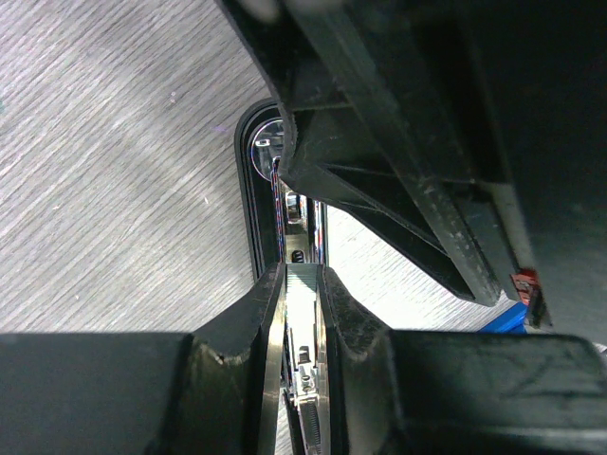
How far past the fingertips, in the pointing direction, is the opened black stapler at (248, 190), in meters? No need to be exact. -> The opened black stapler at (248, 190) is 0.04 m ahead.
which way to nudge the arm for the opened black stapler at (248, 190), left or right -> From what I can see, left.
